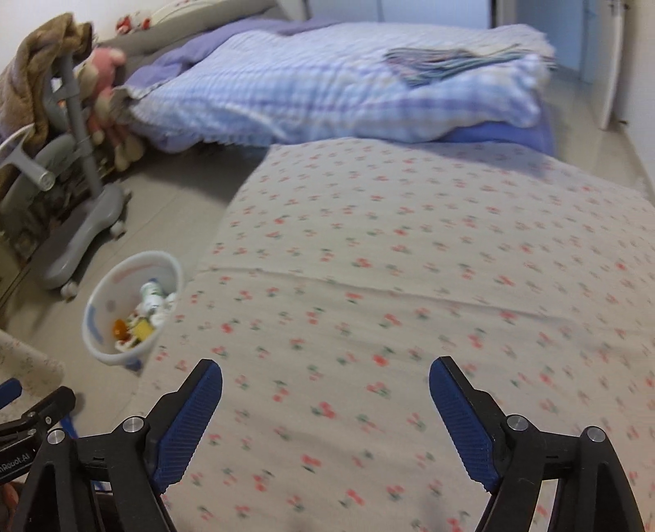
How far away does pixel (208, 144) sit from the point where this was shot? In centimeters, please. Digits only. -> 124.6
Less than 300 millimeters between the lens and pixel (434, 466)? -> yes
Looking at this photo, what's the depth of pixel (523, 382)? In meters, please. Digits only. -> 0.208
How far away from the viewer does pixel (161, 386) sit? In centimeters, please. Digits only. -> 25.6
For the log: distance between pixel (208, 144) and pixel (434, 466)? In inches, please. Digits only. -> 57.1
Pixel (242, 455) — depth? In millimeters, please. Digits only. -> 205
